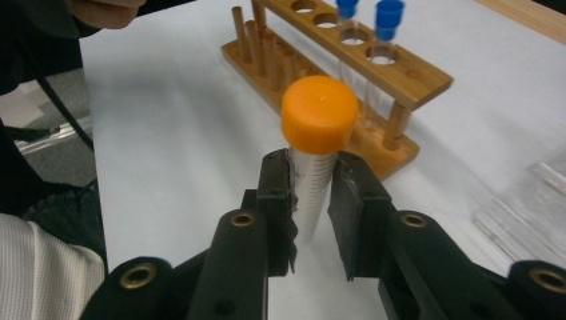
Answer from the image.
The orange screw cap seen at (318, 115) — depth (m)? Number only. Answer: 0.070
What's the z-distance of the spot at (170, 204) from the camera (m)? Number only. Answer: 0.243
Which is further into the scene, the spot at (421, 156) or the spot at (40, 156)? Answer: spot at (40, 156)
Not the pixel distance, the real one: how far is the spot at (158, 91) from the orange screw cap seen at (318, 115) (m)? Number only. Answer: 0.309
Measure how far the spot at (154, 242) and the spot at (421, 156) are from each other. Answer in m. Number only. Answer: 0.232
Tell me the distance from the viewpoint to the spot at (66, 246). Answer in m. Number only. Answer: 0.284
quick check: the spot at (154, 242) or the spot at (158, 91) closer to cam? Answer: spot at (154, 242)
